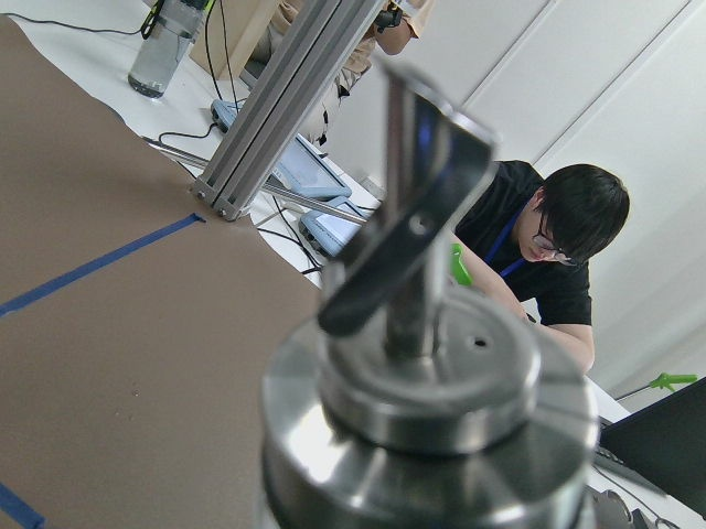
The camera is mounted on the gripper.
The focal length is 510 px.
### Tell me which of pixel x=213, y=456 and pixel x=524, y=85 is more distant from the lens.
That would be pixel x=524, y=85.

### please estimate depth for pixel x=56, y=299
Maybe 40.6 centimetres.

### what depth is pixel x=118, y=28 at
Roughly 110.4 centimetres.

